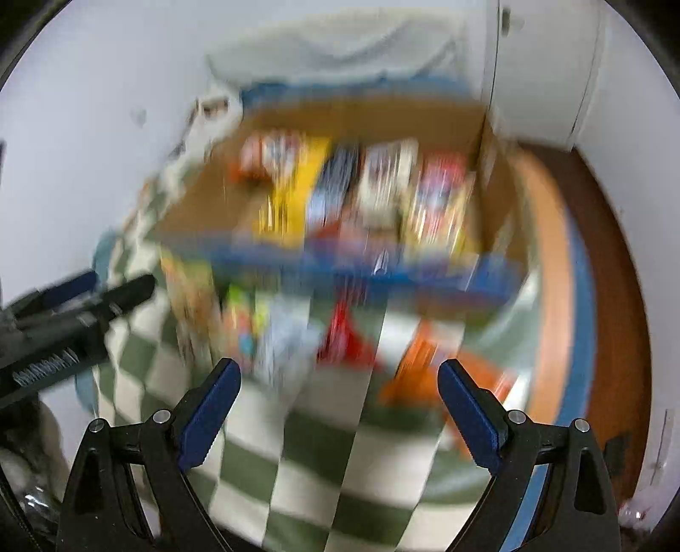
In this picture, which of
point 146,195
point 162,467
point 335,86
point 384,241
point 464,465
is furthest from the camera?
point 335,86

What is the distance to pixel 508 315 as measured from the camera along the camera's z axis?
22.8cm

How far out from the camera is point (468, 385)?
0.088 meters

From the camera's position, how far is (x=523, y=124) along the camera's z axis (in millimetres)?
1258

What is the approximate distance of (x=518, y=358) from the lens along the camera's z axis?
213 millimetres

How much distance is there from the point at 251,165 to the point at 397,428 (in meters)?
0.380

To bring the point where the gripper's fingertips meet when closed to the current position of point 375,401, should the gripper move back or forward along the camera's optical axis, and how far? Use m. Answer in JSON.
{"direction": "forward", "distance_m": 0.113}

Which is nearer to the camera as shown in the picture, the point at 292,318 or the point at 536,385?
the point at 536,385

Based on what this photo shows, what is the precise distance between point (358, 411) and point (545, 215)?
32.0cm

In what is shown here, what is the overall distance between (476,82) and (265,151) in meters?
1.645

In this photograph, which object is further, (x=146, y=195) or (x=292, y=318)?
(x=146, y=195)

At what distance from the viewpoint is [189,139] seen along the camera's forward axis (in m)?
1.069

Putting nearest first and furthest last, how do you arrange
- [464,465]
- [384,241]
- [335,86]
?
[464,465], [384,241], [335,86]

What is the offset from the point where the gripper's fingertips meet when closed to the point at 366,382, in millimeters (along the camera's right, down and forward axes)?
(29, 59, 122)

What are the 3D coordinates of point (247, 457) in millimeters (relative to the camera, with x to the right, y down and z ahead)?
(-115, 220, 274)

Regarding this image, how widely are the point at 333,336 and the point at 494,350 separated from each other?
0.549 ft

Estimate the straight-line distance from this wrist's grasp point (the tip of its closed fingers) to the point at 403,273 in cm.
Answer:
6.7

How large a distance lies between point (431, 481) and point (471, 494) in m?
0.051

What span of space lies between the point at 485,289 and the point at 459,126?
25.8 centimetres

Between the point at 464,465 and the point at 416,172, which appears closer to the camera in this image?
the point at 464,465

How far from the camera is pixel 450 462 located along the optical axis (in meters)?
0.202

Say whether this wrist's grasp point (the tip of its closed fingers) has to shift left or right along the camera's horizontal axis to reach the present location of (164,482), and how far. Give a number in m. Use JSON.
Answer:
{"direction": "left", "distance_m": 0.044}

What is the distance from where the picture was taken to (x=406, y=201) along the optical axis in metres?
0.257

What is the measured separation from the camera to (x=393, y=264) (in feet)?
0.527

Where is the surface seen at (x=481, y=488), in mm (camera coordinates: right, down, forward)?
(149, 208, 181)

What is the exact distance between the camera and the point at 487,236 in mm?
248

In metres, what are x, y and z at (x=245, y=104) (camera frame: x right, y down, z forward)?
(-0.554, -1.102, 1.237)
